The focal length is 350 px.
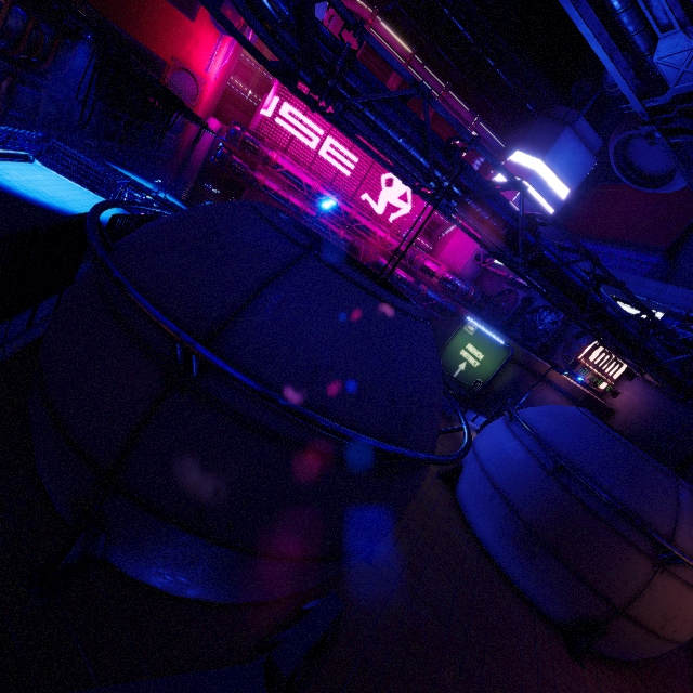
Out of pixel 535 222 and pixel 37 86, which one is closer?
pixel 535 222

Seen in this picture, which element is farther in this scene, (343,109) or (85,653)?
(343,109)

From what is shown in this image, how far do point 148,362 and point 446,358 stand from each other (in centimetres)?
3330

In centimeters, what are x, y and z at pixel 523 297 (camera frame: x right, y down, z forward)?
(1726, -480, 3378)

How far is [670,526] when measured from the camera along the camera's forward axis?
8.87 m

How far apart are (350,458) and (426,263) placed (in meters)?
36.5

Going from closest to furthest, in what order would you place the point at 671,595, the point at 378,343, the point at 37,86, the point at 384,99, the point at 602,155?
the point at 378,343, the point at 671,595, the point at 384,99, the point at 37,86, the point at 602,155

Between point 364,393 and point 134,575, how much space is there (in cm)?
399

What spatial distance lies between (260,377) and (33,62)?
887 inches

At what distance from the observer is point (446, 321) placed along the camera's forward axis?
123 feet

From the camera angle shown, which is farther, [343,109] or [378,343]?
[343,109]

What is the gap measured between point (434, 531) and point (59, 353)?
9949 millimetres

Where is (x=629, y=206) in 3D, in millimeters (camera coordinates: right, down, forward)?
(29623, -14670, 36250)

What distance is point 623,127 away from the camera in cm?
2273

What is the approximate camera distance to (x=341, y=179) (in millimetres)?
38812

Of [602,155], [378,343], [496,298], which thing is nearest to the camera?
[378,343]

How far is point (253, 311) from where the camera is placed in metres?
4.23

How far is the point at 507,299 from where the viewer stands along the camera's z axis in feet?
117

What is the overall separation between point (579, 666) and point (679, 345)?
56.7 ft

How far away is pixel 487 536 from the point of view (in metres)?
10.7

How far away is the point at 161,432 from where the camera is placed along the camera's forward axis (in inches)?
154

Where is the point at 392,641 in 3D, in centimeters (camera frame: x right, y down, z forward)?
(85, 544, 639)

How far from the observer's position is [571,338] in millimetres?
27891
